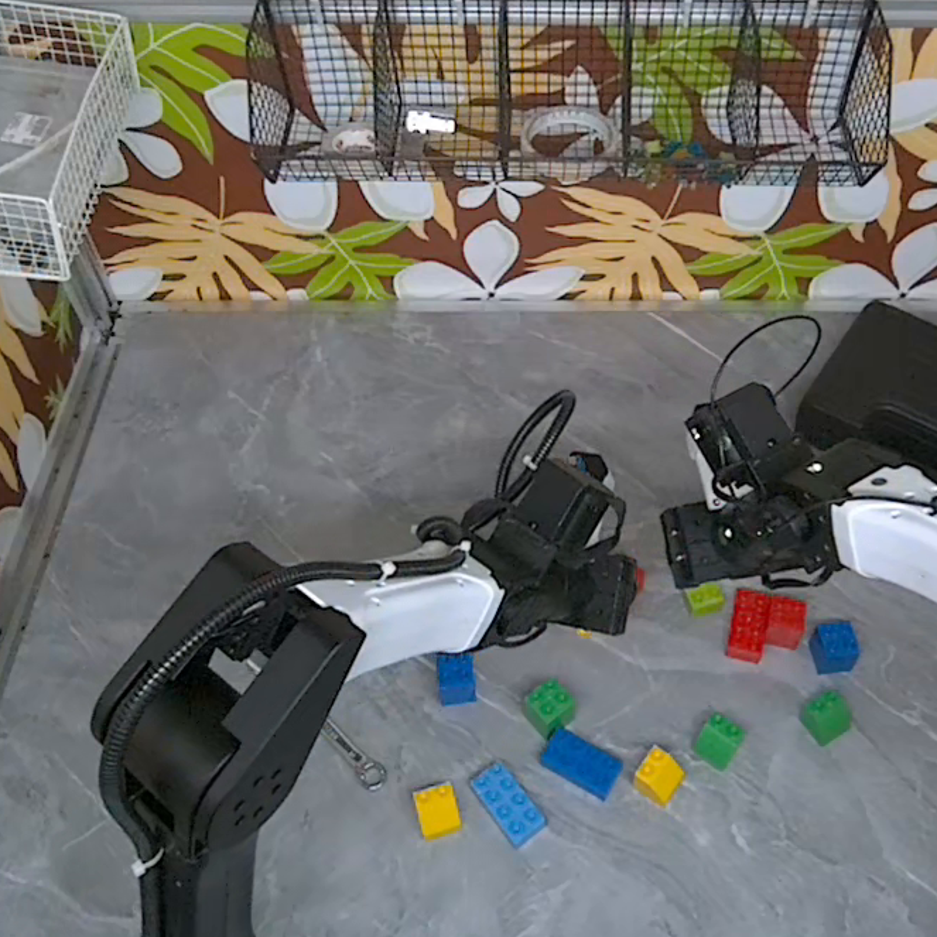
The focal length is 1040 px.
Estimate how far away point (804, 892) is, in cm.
82.7
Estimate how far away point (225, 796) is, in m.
0.489
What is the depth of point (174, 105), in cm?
105.4
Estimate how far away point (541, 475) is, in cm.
76.8
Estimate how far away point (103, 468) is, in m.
1.096
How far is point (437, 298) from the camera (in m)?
1.269
